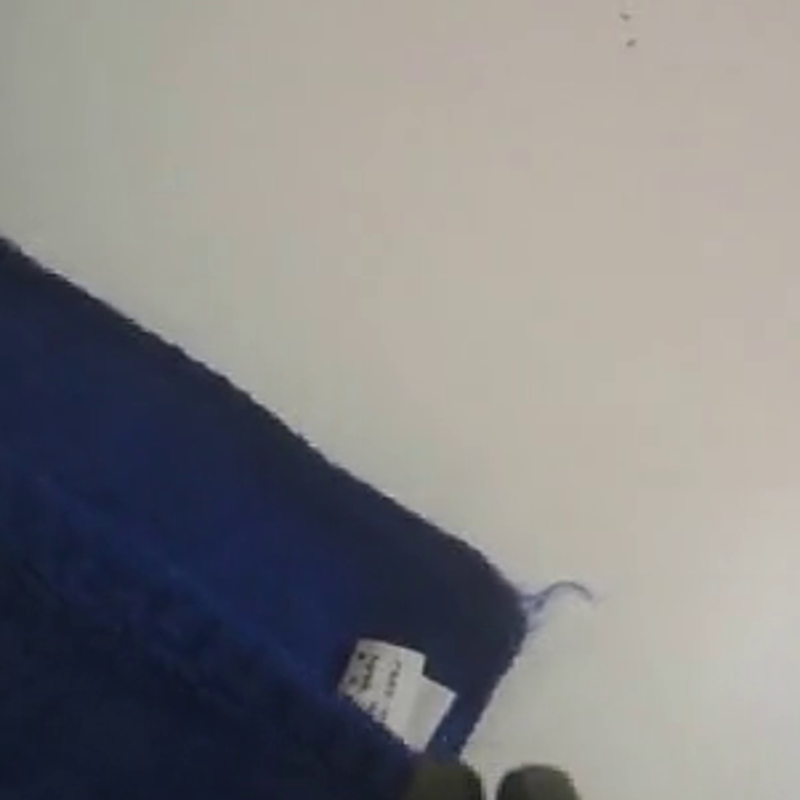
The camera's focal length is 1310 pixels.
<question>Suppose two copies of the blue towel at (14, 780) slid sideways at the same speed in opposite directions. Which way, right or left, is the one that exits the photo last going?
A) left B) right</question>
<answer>B</answer>
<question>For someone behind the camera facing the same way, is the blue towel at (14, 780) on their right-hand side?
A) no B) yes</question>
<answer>A</answer>
